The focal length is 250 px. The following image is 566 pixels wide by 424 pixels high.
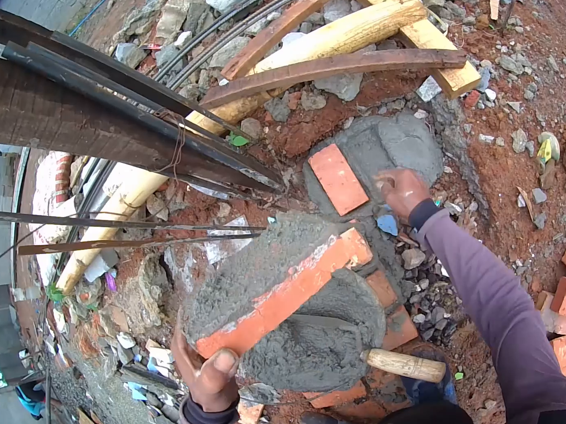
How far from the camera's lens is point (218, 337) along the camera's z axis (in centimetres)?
17.4

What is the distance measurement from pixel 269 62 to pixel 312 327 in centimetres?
44.5

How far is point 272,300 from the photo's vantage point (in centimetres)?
19.0

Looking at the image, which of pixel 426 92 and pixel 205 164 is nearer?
pixel 205 164

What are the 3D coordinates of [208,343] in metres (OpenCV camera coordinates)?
(-0.062, 0.102, 0.170)

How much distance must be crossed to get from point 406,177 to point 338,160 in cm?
21.3

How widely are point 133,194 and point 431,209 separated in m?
0.582

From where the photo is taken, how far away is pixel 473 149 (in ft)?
1.322

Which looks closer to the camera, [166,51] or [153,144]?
[153,144]

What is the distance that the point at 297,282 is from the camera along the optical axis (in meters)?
0.198

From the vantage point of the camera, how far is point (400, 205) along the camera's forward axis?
0.377 m

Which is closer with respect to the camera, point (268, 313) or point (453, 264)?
point (268, 313)

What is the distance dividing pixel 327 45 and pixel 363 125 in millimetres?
285

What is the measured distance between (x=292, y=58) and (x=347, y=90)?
0.167m

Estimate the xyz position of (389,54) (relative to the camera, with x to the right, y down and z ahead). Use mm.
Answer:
(143, -229, 282)

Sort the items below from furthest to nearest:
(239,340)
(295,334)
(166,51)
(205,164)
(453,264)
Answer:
(166,51) > (295,334) > (453,264) > (205,164) > (239,340)

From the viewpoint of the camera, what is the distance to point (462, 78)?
0.262m

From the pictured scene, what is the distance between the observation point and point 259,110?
565 millimetres

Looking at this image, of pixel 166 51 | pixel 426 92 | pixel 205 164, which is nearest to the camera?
pixel 205 164

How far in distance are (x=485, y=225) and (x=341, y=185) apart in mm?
366

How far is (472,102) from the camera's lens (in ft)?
1.244

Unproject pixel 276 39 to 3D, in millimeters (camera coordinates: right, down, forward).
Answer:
(-21, -292, 350)

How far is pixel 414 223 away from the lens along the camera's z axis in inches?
14.16
